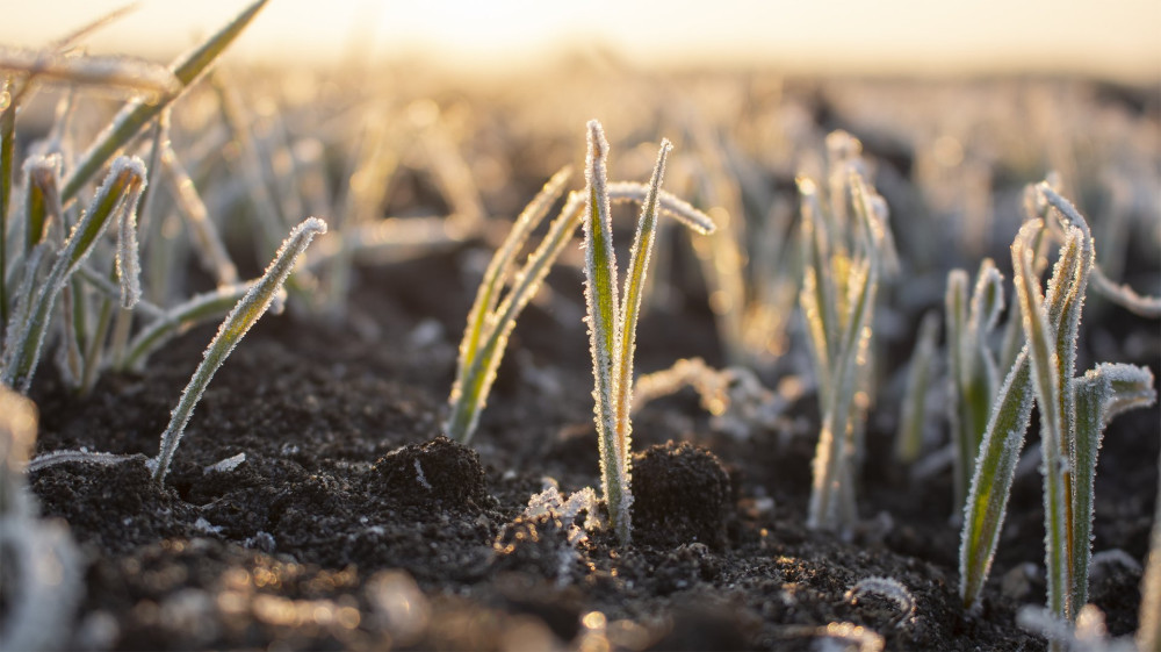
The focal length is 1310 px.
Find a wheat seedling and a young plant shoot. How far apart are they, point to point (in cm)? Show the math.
Wheat seedling: at (841, 329), depth ≈ 29.1 cm
Young plant shoot: at (527, 284), depth ≈ 27.3 cm
Offset across the image ≈ 7.0 cm
Depth offset = 29.1 − 27.3 = 1.8 cm
Total distance = √(offset across the image² + depth offset²) = √(7.0² + 1.8²) = 7.2 cm
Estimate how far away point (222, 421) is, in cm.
27.7
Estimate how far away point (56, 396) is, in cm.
28.4
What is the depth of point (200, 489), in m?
0.244
